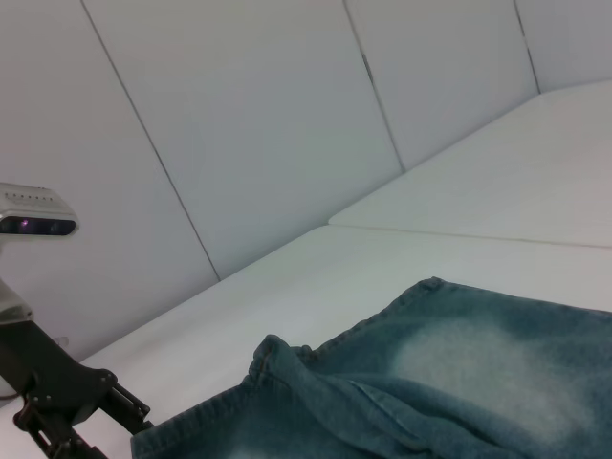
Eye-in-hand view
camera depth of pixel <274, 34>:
0.920 m
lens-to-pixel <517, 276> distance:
0.544 m
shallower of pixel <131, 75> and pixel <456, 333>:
Pixel <456, 333>
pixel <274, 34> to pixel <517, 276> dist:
0.573 m
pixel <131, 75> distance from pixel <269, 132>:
0.223 m
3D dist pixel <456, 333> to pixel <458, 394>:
0.078 m
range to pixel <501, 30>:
1.121 m
